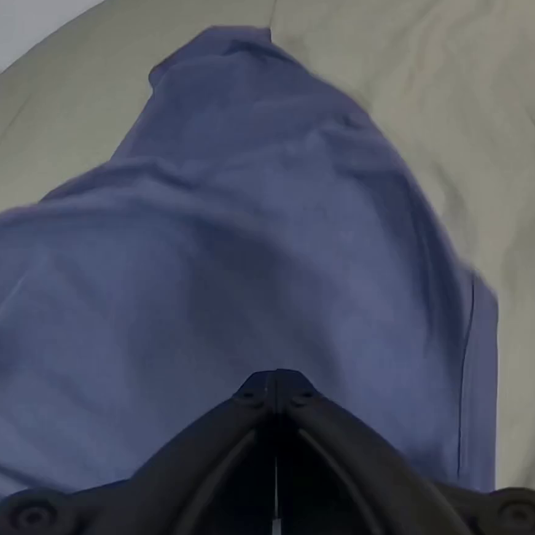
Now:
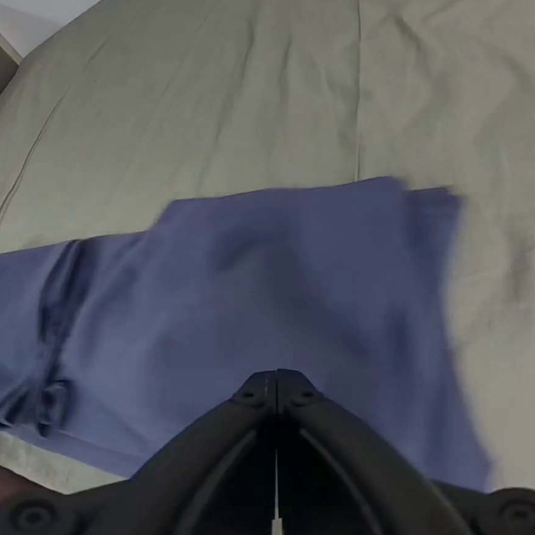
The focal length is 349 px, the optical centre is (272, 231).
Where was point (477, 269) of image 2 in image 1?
hidden
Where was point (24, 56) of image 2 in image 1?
out of view
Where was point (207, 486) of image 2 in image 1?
on the gripper
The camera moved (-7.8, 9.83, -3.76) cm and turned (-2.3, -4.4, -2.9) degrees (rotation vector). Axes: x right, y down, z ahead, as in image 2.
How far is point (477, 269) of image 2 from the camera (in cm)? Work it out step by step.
Same point in image 1: hidden, so can't triangulate
Depth by eye ≈ 17.4 cm
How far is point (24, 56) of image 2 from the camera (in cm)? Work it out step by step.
Same point in image 1: out of view, so can't triangulate
Depth by eye ≈ 97.7 cm
